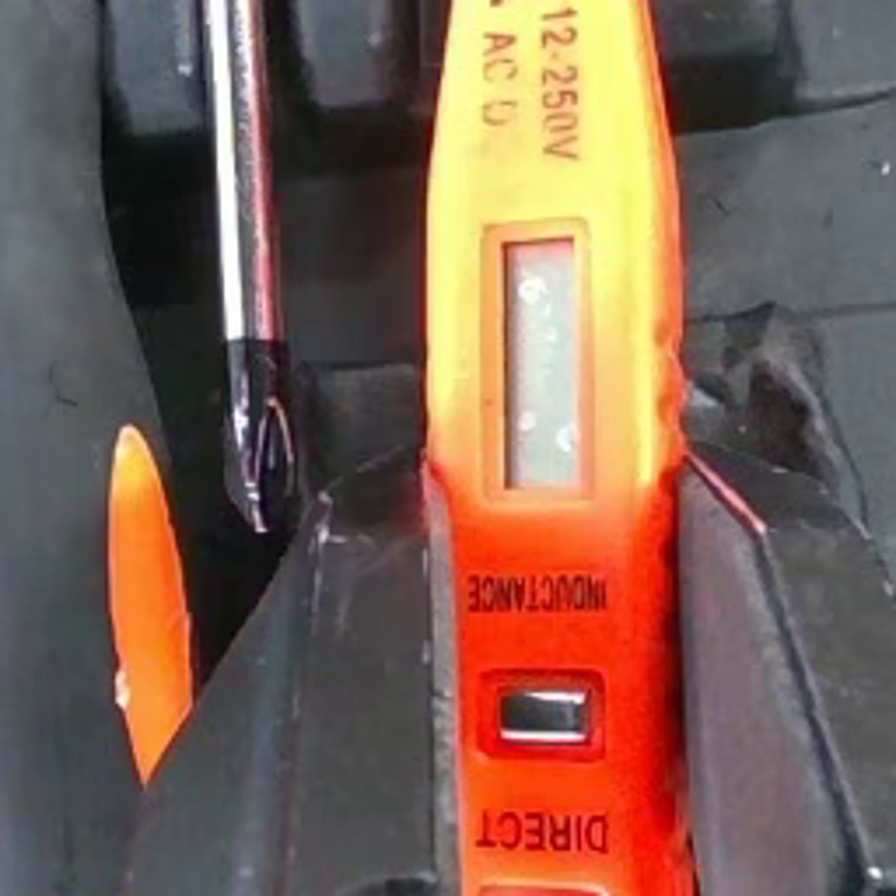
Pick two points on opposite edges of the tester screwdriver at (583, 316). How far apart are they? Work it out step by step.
Real size ≈ 1.7 cm
Opposite edges: (428, 320), (680, 314)
Size in pixels = √((680 - 428)² + (320 - 314)²) = 252 px
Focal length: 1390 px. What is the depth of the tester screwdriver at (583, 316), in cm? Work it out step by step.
Distance from the camera = focal length · real size / size in pixels = 1390 · 1.7 / 252 = 9.4 cm
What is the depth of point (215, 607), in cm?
11.2
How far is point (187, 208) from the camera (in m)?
0.11
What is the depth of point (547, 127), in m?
0.09
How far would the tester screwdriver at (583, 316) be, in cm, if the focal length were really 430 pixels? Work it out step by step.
Distance from the camera = focal length · real size / size in pixels = 430 · 1.7 / 252 = 2.9 cm
